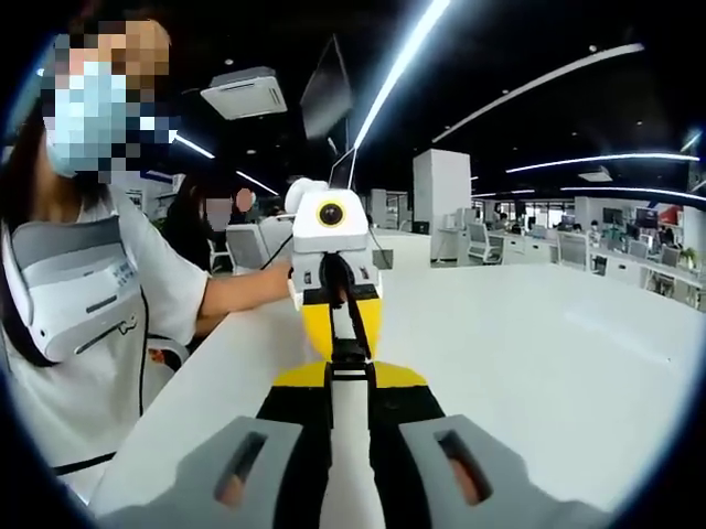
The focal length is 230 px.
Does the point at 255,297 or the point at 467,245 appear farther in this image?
the point at 467,245

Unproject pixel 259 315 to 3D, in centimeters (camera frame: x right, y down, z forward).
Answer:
(-15.5, 8.6, 36.2)

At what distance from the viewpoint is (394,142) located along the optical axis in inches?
187.14

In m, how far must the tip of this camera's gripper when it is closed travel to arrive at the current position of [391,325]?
0.211

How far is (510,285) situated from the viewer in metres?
0.504

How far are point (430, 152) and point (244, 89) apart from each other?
13.199 feet

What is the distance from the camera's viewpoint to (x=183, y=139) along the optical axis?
10.549 feet

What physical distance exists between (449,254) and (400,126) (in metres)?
2.768

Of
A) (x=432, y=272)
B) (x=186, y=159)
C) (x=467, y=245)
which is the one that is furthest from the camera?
(x=186, y=159)

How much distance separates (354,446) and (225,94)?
335.2 cm

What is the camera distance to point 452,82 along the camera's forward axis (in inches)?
87.68

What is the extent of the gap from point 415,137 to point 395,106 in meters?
1.296

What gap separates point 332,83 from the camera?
0.688 meters

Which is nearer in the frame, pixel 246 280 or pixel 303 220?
pixel 303 220

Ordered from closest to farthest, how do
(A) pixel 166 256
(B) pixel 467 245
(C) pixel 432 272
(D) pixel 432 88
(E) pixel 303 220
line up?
(E) pixel 303 220 < (A) pixel 166 256 < (C) pixel 432 272 < (D) pixel 432 88 < (B) pixel 467 245

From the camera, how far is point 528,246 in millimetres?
2164

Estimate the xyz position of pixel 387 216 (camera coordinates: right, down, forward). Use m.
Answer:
(0.933, -1.270, 6.020)

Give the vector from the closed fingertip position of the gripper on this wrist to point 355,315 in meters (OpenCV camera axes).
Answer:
(-0.009, -0.016, 0.048)

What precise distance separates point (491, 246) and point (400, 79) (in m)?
2.700

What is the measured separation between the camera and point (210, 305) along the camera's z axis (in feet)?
1.146

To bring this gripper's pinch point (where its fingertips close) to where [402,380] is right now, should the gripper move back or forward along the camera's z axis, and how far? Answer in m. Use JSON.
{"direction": "back", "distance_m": 0.040}

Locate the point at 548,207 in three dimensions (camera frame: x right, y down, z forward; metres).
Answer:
(4.564, -1.324, 3.860)

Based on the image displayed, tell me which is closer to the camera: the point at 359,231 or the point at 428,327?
the point at 359,231

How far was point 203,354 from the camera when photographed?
22.9 centimetres

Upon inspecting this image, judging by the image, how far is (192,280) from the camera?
33.4cm

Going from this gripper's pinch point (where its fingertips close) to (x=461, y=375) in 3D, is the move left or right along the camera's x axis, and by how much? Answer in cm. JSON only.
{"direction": "right", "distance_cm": 10.0}

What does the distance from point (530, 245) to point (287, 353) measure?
2893 mm
